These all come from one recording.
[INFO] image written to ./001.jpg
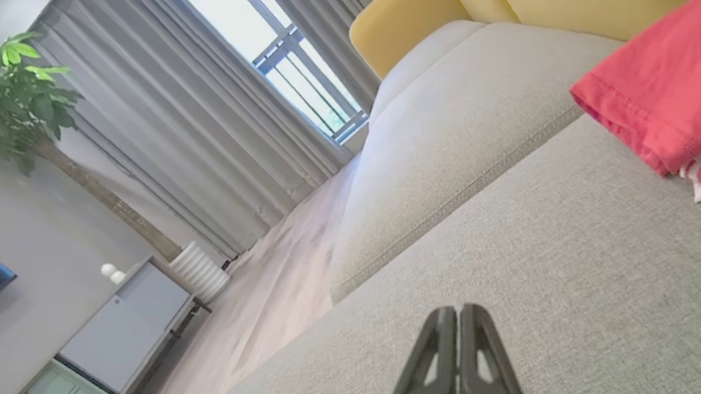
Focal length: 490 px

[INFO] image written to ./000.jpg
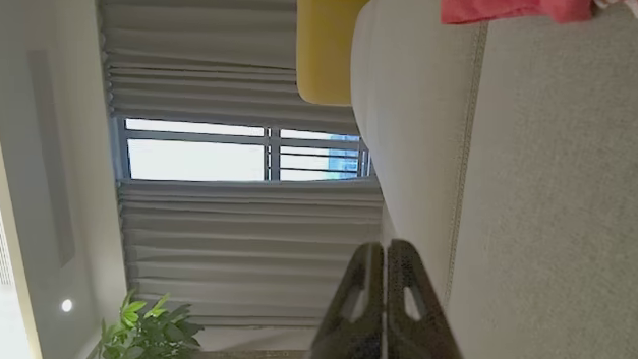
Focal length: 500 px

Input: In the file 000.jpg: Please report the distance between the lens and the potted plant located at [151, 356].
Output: I'd say 335 cm.
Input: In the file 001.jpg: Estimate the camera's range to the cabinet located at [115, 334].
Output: It's about 262 cm away.
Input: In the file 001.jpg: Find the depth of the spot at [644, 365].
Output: I'd say 17 cm.
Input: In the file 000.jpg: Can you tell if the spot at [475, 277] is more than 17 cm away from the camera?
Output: Yes.
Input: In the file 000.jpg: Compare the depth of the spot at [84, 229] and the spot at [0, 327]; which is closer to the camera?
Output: The spot at [0, 327] is nearer.
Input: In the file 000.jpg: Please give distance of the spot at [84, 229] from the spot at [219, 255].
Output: Close to 100 cm.
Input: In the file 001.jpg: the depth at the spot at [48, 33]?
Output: It's 395 cm away.
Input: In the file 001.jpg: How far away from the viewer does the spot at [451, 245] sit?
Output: That's 39 cm.
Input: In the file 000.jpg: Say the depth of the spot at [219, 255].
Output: 415 cm from the camera.
